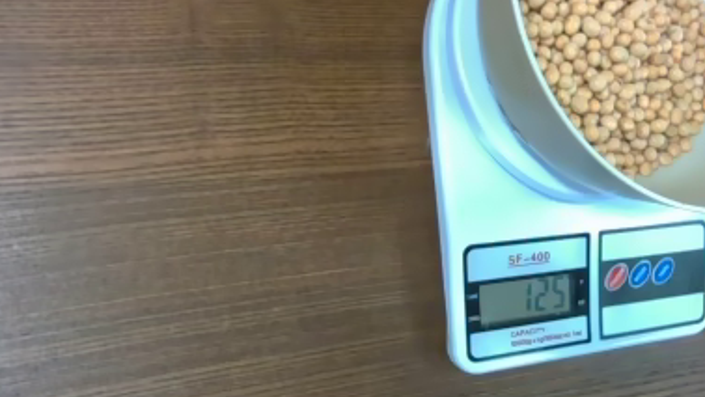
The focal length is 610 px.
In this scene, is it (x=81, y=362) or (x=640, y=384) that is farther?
(x=640, y=384)

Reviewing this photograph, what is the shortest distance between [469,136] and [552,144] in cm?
6.0

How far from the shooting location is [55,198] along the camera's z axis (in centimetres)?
25.8

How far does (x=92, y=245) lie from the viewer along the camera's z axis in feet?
0.849

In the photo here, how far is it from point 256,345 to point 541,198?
0.147 m

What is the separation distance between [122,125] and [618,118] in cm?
20.9

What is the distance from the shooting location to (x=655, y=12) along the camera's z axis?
265mm

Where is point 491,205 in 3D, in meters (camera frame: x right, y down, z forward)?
(0.064, 0.004, 0.274)

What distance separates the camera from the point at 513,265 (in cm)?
27.5

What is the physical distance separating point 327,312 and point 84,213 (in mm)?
110

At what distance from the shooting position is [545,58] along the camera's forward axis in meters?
0.242

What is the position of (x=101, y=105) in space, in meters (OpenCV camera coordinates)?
(-0.104, -0.038, 0.265)

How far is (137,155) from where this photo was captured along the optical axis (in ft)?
0.873

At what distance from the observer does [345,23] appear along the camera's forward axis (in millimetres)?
292

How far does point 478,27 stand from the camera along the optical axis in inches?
9.37

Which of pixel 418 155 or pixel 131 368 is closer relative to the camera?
pixel 131 368

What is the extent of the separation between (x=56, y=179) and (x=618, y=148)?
0.235 meters

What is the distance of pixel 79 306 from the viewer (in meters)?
0.255

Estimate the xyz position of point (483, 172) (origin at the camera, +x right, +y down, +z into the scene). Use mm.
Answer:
(60, -12, 274)

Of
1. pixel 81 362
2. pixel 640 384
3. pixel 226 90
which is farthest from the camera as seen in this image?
pixel 640 384

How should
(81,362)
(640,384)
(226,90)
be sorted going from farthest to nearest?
(640,384)
(226,90)
(81,362)

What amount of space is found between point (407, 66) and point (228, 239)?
0.386 ft

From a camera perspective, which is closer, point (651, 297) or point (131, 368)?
point (131, 368)
